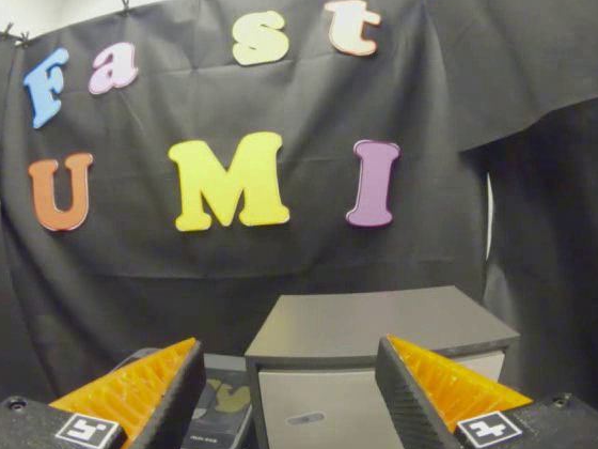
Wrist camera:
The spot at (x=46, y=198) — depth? The camera is 106.4 centimeters from the spot at (x=46, y=198).
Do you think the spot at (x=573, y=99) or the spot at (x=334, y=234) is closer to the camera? The closer one is the spot at (x=573, y=99).
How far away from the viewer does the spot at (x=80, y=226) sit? 106.9 centimeters.
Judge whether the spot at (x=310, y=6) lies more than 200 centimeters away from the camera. no
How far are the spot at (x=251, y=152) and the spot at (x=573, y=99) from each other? Straight line: 87.9 centimeters.
